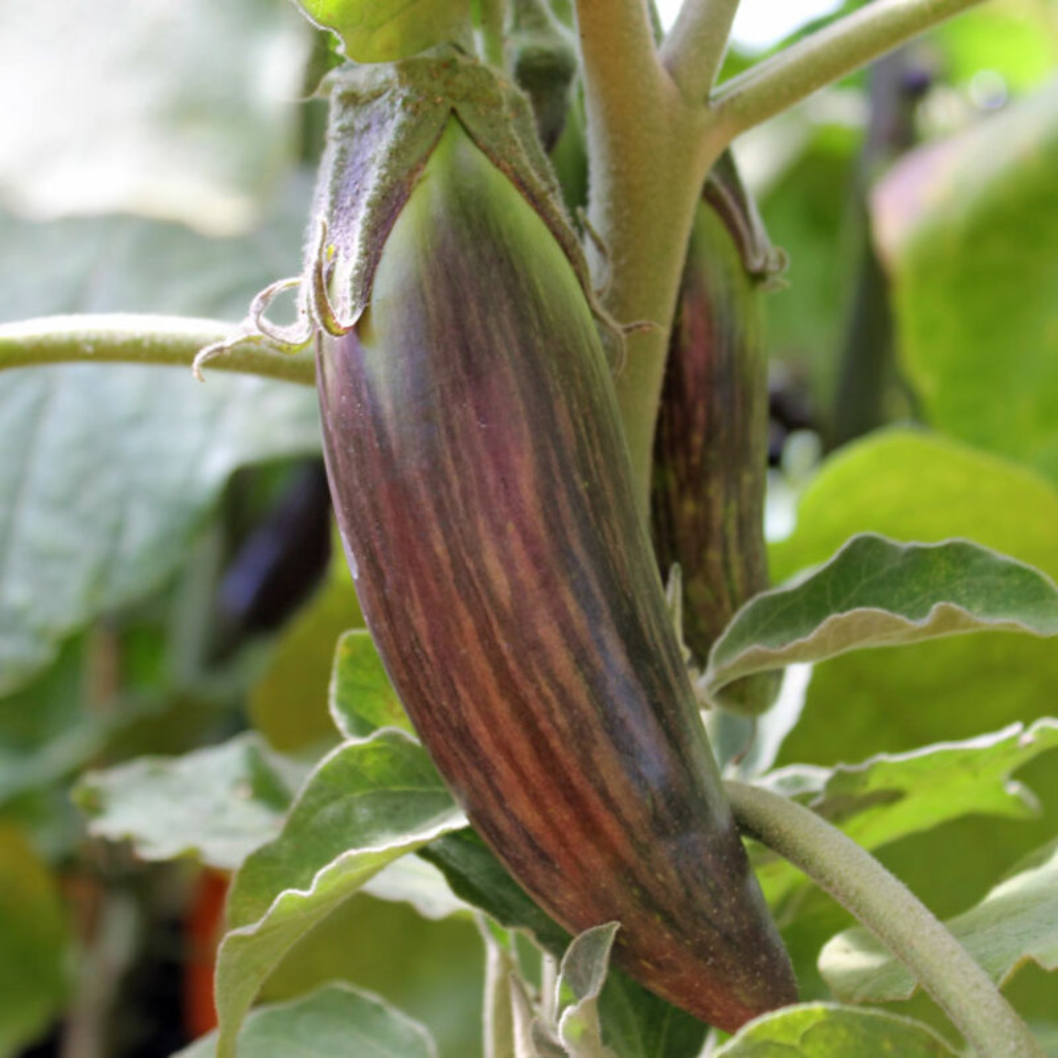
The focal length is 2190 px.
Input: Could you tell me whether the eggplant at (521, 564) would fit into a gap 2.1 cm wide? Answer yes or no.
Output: no
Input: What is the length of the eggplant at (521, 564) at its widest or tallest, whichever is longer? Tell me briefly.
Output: About 16.7 cm.
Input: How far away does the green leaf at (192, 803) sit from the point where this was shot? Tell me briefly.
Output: The green leaf at (192, 803) sits about 52.8 cm away.
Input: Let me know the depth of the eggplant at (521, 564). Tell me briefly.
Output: Estimated at 36.9 cm.
